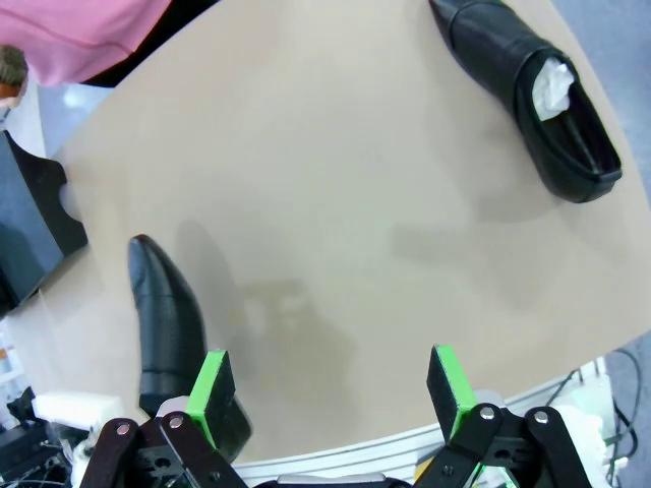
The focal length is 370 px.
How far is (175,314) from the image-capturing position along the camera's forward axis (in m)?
0.348

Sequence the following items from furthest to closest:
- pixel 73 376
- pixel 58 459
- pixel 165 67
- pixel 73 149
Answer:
pixel 58 459 > pixel 73 376 > pixel 73 149 > pixel 165 67

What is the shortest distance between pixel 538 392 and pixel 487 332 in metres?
0.228

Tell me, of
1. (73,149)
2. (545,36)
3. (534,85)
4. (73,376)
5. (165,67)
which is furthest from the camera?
(73,376)

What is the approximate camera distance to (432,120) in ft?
1.154

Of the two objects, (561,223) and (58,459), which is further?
(58,459)

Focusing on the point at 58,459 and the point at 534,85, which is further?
the point at 58,459

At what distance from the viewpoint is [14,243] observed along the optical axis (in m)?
0.469

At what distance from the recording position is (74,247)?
47.8cm

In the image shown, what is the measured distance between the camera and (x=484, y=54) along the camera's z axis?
0.908 feet

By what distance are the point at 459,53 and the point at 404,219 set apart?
182mm

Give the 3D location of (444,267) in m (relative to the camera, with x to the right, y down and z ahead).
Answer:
(0.123, 0.017, 0.370)

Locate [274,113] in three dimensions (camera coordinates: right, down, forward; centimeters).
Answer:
(-5.9, -15.7, 39.7)

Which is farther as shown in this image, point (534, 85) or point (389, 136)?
point (389, 136)

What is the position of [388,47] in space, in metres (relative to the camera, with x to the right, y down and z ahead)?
(0.067, -0.220, 0.352)

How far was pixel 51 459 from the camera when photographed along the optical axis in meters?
1.965

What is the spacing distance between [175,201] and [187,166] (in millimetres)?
49

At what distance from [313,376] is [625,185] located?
16.64 inches

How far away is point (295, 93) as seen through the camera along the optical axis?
38.7 centimetres

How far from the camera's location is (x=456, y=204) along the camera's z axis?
357mm

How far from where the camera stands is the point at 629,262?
30.7 cm

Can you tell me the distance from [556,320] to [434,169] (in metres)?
0.212

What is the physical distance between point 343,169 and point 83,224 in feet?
1.415
